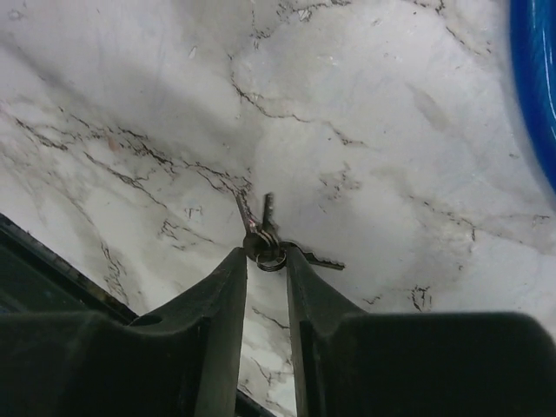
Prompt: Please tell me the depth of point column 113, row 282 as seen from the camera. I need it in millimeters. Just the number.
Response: 197

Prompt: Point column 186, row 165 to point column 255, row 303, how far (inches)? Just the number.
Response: 3.0

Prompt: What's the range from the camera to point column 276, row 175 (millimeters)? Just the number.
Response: 141

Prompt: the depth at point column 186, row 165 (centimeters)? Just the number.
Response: 15.1

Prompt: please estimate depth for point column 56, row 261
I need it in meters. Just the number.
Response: 0.209

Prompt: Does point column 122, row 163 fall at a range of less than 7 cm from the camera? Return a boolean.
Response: False

